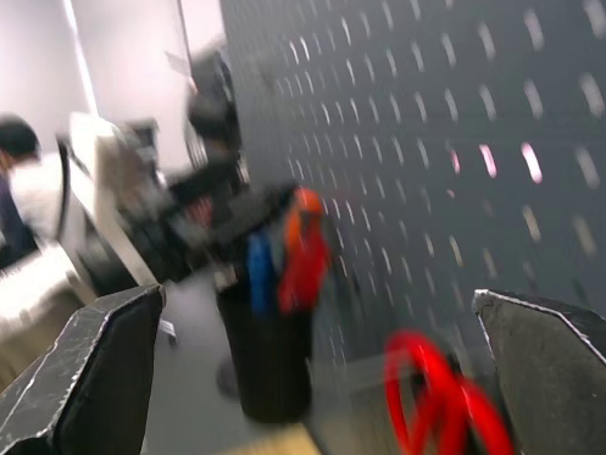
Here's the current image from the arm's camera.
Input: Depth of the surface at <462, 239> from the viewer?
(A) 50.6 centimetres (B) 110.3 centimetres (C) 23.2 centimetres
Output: (C)
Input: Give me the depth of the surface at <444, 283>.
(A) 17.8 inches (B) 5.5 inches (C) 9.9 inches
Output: (C)
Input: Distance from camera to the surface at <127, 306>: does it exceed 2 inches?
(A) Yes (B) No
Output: (A)
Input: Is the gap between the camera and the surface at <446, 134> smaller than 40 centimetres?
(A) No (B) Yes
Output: (B)
